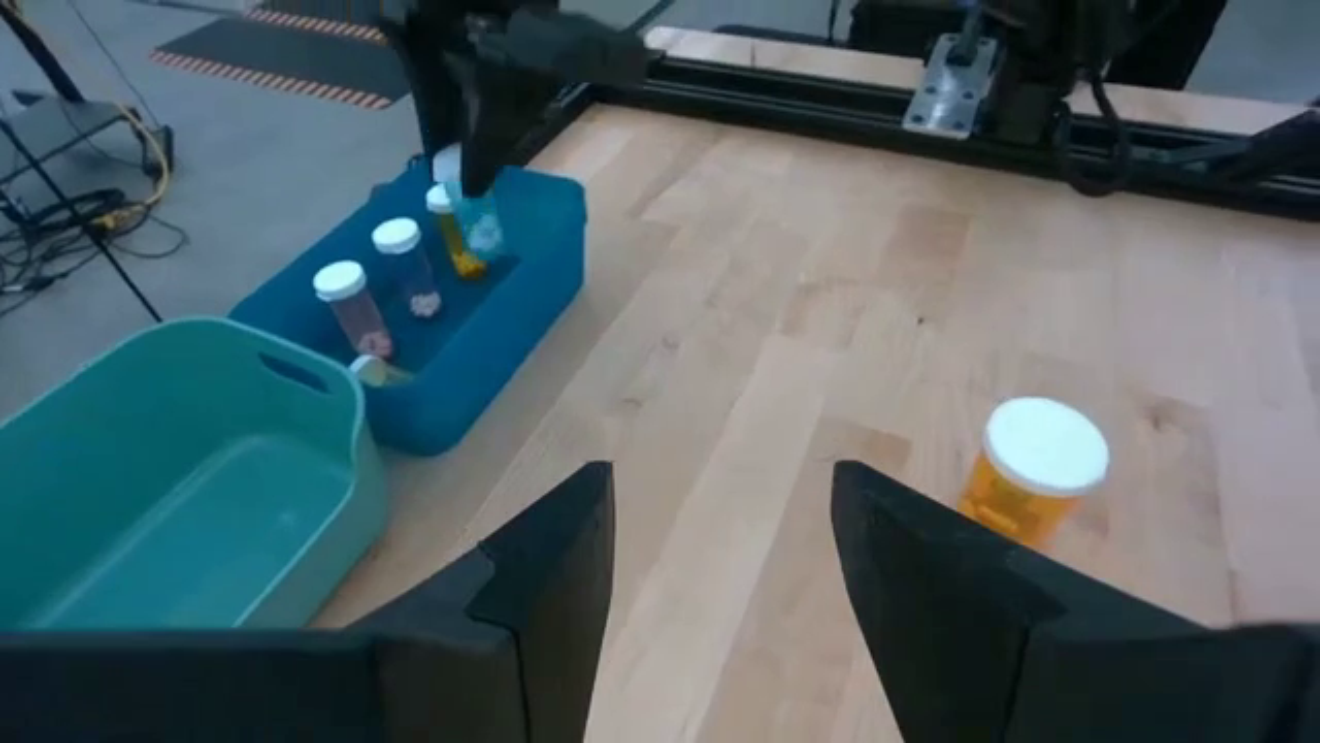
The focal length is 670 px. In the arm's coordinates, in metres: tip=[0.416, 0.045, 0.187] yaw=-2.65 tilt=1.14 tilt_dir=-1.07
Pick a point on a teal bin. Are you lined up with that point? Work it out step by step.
Teal bin: pixel (194, 494)
Going straight down, the gripper lands: below the image
Error right in the image ≈ -0.260 m
Error up in the image ≈ 0.137 m
Image right, in the arm's axes = (cos(yaw), sin(yaw)) = (cos(-2.65), sin(-2.65)) = (-0.882, -0.472)
Image up, in the arm's axes = (-sin(yaw), cos(yaw)) = (0.472, -0.882)
Move = error right × image right + error up × image up = -0.260 × (-0.882, -0.472) + 0.137 × (0.472, -0.882) = (0.294, 0.002) m
New position = tip + move = (0.416, 0.045) + (0.294, 0.002) = (0.710, 0.047) m
Length of the move = √(0.294² + 0.002²) = 0.294 m
Lined up (within 0.02 m)? 0.294 ≥ 0.02, so no
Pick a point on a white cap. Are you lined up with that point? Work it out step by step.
White cap: pixel (1046, 450)
Going straight down, the gripper lands: below the image
Error right in the image ≈ 0.137 m
Error up in the image ≈ 0.100 m
Image right, in the arm's axes = (cos(yaw), sin(yaw)) = (cos(-2.65), sin(-2.65)) = (-0.882, -0.472)
Image up, in the arm's axes = (-sin(yaw), cos(yaw)) = (0.472, -0.882)
Move = error right × image right + error up × image up = 0.137 × (-0.882, -0.472) + 0.100 × (0.472, -0.882) = (-0.074, -0.153) m
New position = tip + move = (0.416, 0.045) + (-0.074, -0.153) = (0.342, -0.108) m
Length of the move = √((-0.074)² + (-0.153)²) = 0.170 m
Lined up (within 0.02 m)? 0.170 ≥ 0.02, so no
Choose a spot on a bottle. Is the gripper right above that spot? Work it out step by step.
Bottle: pixel (397, 238)
Going straight down, the gripper lands: below the image
Error right in the image ≈ -0.168 m
Error up in the image ≈ 0.266 m
Image right, in the arm's axes = (cos(yaw), sin(yaw)) = (cos(-2.65), sin(-2.65)) = (-0.882, -0.472)
Image up, in the arm's axes = (-sin(yaw), cos(yaw)) = (0.472, -0.882)
Move = error right × image right + error up × image up = -0.168 × (-0.882, -0.472) + 0.266 × (0.472, -0.882) = (0.274, -0.155) m
New position = tip + move = (0.416, 0.045) + (0.274, -0.155) = (0.690, -0.110) m
Length of the move = √(0.274² + (-0.155)²) = 0.315 m
Lined up (within 0.02 m)? 0.315 ≥ 0.02, so no
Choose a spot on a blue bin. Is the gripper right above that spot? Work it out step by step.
Blue bin: pixel (465, 349)
Going straight down, the gripper lands: below the image
Error right in the image ≈ -0.115 m
Error up in the image ≈ 0.184 m
Image right, in the arm's axes = (cos(yaw), sin(yaw)) = (cos(-2.65), sin(-2.65)) = (-0.882, -0.472)
Image up, in the arm's axes = (-sin(yaw), cos(yaw)) = (0.472, -0.882)
Move = error right × image right + error up × image up = -0.115 × (-0.882, -0.472) + 0.184 × (0.472, -0.882) = (0.188, -0.108) m
New position = tip + move = (0.416, 0.045) + (0.188, -0.108) = (0.604, -0.063) m
Length of the move = √(0.188² + (-0.108)²) = 0.217 m
Lined up (within 0.02 m)? 0.217 ≥ 0.02, so no
